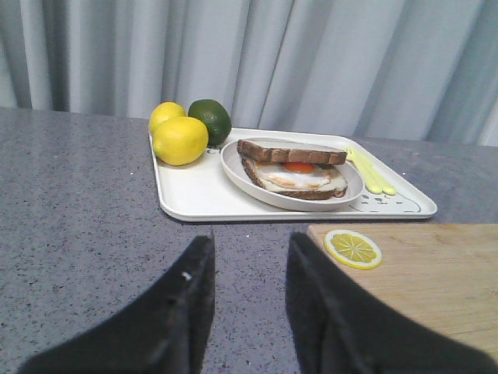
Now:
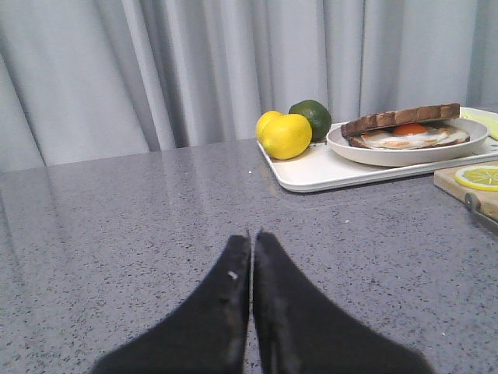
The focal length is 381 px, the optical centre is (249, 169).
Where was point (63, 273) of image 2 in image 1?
out of view
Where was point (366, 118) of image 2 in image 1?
[262, 151]
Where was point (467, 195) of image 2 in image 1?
[329, 264]
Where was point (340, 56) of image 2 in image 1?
[255, 58]
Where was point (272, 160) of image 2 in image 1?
[159, 165]
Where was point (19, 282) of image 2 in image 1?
out of view
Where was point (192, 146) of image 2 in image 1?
[72, 112]
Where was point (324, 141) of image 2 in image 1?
[219, 149]
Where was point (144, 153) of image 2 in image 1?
[8, 108]
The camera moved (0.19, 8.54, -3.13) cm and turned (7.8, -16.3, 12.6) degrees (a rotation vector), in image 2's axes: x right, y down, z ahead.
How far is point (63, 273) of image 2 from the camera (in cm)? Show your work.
Same point in image 1: out of view, so can't triangulate
Depth by eye ~ 33.6 cm
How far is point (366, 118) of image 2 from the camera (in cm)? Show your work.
Same point in image 1: (262, 151)
Lens distortion: small
With the camera's turn undone = (262, 151) rotated by (-7.8, 16.3, -12.6) degrees = (375, 188)
Disparity in y = 188 - 118 = 70 px
Pixels from centre = 188 - 169 = 19 px
Depth = (focal length * move down - pixels from centre * move ahead) / disparity = (381 * 8.54 - 19 * (-3.13)) / 70 = (3253.74 - (-59.47)) / 70 = 3313.21 / 70 = 47.3 cm
